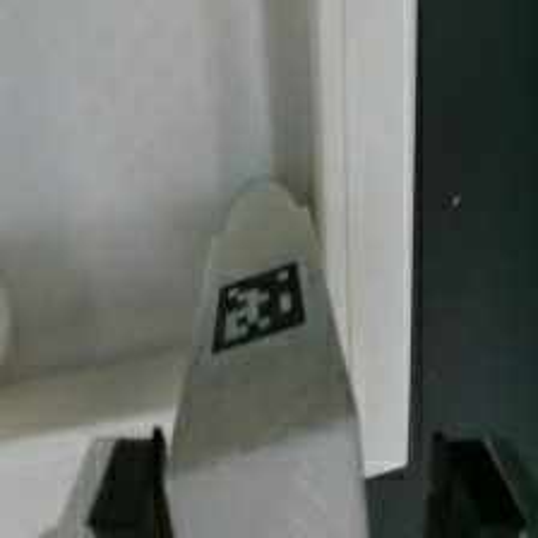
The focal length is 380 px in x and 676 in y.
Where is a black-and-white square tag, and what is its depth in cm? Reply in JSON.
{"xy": [262, 306], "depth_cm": 8.7}
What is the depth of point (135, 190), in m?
0.137
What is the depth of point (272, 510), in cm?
6.2
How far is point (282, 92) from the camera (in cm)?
13.3
